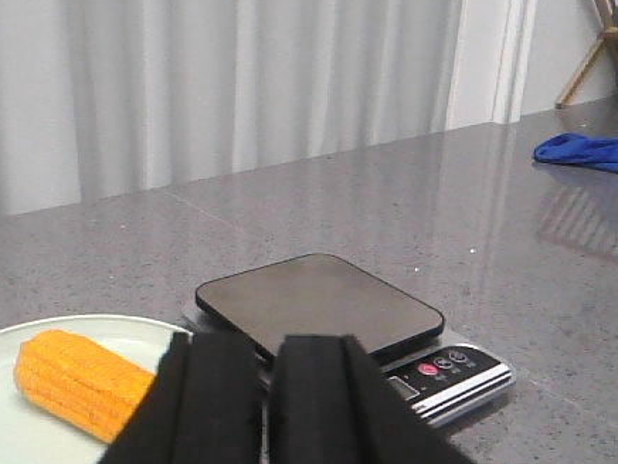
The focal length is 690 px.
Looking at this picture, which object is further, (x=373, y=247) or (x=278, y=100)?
(x=278, y=100)

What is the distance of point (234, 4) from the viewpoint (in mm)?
817

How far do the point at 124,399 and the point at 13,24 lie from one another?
0.455 metres

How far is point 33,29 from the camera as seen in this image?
67.1cm

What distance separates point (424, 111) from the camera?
113.9cm

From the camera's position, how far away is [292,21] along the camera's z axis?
2.944 feet

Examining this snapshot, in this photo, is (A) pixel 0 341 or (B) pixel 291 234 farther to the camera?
(B) pixel 291 234

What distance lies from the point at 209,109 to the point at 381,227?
0.867ft

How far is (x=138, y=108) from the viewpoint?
781 mm

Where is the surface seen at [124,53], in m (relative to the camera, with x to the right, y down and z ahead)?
(-0.203, -0.196, 0.753)

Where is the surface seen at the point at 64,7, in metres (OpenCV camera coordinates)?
(-0.246, -0.225, 0.687)

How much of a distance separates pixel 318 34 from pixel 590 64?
0.721 metres

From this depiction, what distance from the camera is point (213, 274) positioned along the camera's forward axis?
61.9cm

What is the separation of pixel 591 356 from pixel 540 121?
33.29 inches

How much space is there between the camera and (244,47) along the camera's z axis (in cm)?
83.4

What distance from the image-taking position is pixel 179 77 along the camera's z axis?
31.79 inches

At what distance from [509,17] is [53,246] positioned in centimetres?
87.3

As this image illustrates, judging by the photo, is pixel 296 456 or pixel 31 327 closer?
pixel 296 456

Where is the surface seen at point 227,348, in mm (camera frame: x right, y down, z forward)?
(-13, 18, 108)

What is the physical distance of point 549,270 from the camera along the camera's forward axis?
0.663 meters

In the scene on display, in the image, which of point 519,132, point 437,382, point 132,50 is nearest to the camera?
point 437,382

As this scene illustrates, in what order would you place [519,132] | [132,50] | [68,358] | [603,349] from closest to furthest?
[68,358]
[603,349]
[132,50]
[519,132]

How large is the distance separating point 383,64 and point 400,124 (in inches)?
4.65
